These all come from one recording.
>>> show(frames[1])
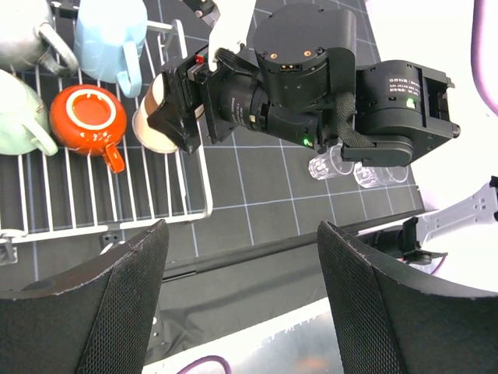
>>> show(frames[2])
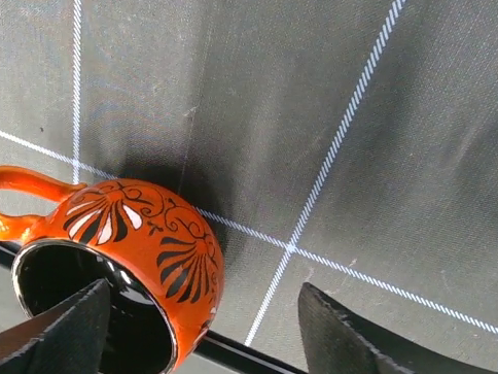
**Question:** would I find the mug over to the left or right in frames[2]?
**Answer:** left

